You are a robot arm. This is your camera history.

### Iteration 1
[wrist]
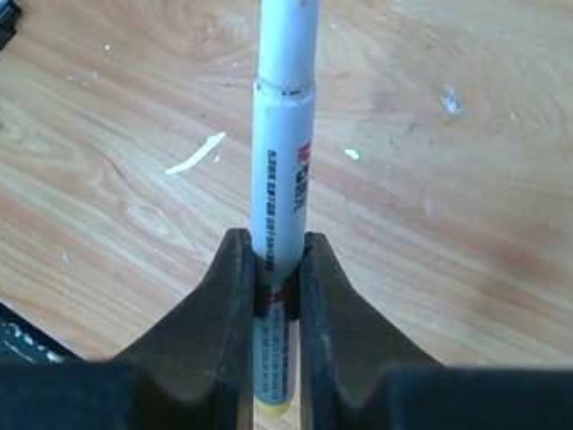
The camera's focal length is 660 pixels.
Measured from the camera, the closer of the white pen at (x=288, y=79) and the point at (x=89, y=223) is the white pen at (x=288, y=79).
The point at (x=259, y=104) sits 10.3 cm from the camera.
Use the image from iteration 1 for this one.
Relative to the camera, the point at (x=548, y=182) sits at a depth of 23.4 cm.

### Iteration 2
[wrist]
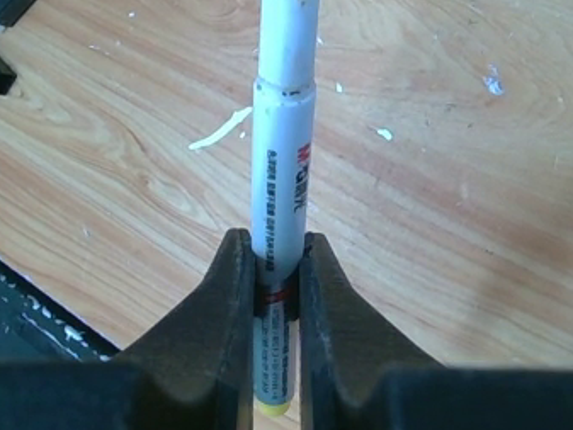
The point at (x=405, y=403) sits 3.6 cm from the camera.
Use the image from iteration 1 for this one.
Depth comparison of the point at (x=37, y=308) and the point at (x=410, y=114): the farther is the point at (x=37, y=308).

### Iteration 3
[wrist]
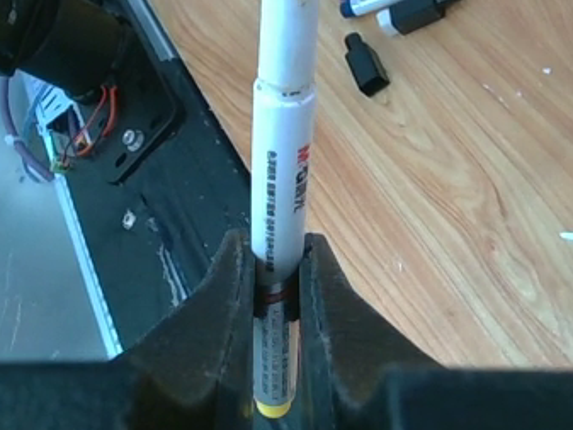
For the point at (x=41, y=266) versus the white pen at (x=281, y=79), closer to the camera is the white pen at (x=281, y=79).
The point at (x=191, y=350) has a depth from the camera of 8.3 cm.

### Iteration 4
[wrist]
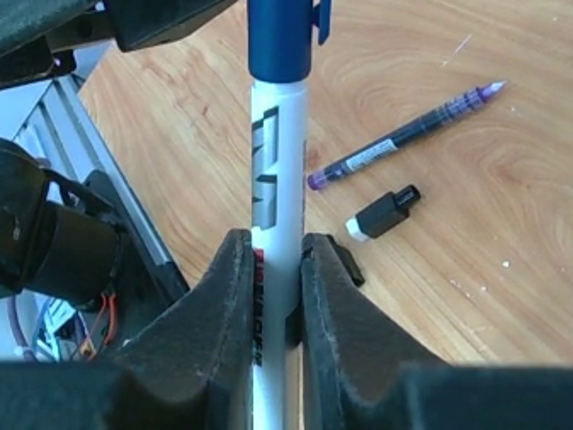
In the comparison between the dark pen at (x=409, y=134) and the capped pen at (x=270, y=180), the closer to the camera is the capped pen.

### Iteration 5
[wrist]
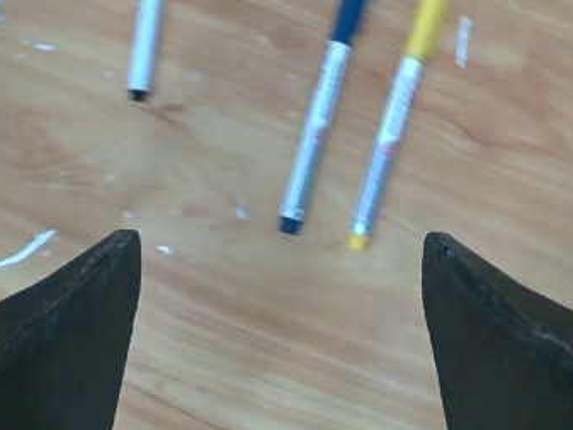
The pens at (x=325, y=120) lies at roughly 32.9 cm from the camera.
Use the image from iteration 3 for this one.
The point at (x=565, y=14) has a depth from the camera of 27.2 cm.
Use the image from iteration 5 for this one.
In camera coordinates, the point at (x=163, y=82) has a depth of 34.1 cm.
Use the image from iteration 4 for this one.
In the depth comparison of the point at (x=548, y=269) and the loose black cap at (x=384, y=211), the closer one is the point at (x=548, y=269).
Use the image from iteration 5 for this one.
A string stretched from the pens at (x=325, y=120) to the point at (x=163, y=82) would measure 8.7 cm.
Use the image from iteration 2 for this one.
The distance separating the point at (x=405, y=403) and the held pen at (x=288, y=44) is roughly 6.6 cm.
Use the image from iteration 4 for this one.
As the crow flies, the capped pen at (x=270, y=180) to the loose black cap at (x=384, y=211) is 21.4 cm.
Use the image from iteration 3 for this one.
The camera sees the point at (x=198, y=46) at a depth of 41.5 cm.
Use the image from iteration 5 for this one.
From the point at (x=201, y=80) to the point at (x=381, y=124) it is 9.6 cm.
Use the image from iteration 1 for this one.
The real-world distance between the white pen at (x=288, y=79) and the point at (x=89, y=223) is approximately 23.7 cm.
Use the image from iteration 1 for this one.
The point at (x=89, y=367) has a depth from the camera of 3.5 cm.
